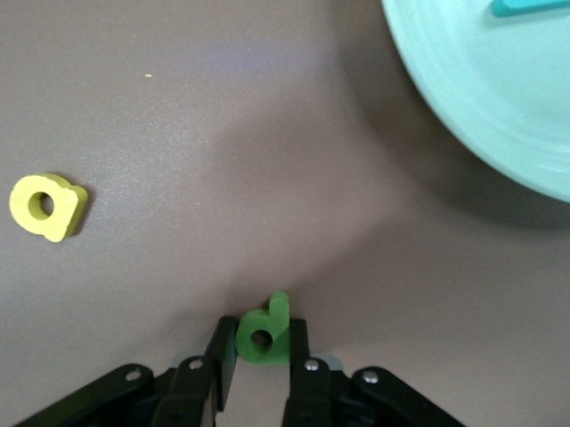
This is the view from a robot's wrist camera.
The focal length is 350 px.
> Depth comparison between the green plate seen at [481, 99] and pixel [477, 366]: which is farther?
pixel [477, 366]
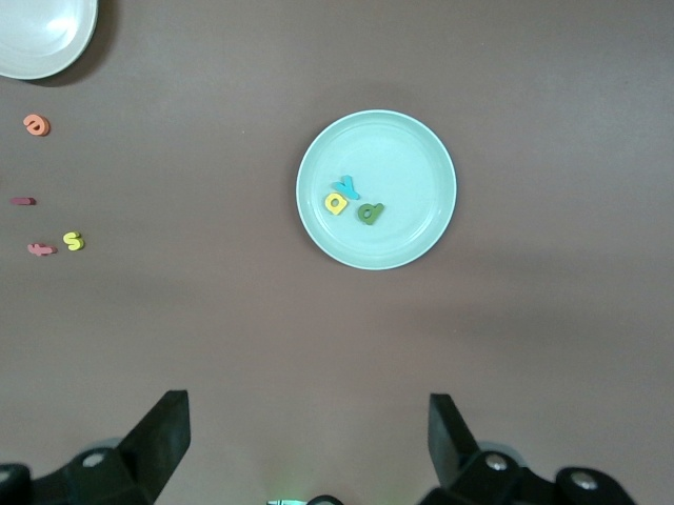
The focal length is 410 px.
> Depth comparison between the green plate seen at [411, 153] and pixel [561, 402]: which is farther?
pixel [561, 402]
